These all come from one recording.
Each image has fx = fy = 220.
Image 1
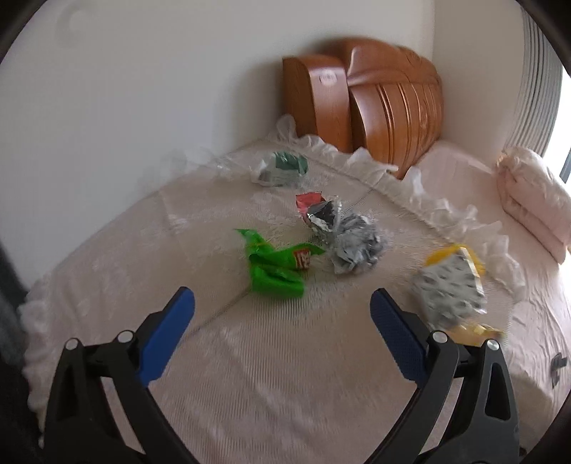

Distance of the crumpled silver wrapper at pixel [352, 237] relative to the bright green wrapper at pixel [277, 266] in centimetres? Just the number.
7.9
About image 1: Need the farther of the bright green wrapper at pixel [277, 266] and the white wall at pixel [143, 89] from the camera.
white wall
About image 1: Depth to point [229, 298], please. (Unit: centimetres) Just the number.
21.3
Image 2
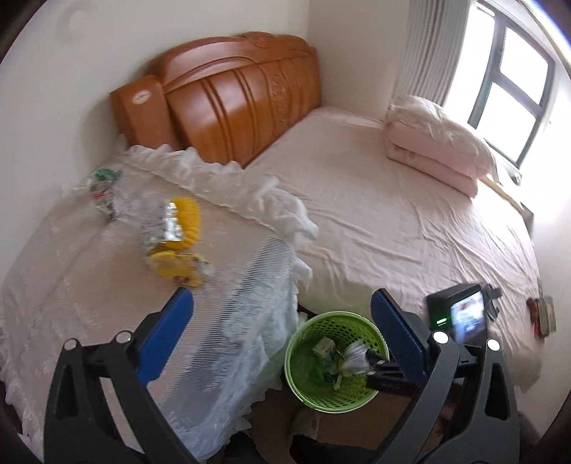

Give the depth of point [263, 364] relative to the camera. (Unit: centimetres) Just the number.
42.6
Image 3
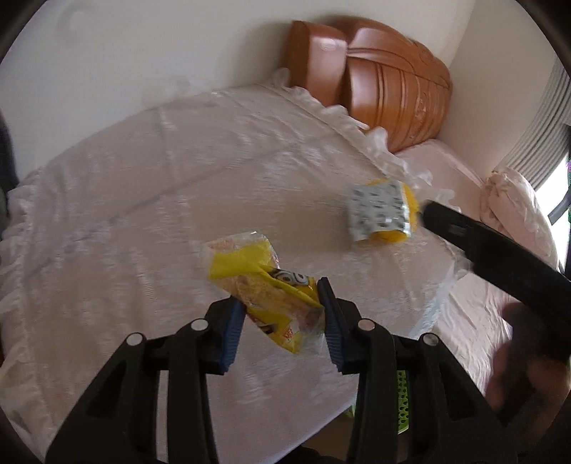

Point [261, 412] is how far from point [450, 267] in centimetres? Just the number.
30.1
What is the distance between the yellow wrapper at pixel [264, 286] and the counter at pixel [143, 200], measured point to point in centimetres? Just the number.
21.6
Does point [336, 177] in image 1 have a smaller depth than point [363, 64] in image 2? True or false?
true
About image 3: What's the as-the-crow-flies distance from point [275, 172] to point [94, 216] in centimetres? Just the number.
24.8
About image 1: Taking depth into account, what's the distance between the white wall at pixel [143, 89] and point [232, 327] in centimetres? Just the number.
38.4
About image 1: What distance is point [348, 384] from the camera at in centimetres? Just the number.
14.9
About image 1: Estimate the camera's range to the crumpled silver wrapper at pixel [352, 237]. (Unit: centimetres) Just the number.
21.0
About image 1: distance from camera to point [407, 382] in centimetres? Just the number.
14.0
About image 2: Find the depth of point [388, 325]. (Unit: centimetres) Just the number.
8.9
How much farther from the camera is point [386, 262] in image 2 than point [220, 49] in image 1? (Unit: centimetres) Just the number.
36.3
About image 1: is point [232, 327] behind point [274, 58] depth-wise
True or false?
false
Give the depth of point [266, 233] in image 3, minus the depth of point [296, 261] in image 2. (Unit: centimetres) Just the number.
-15.2
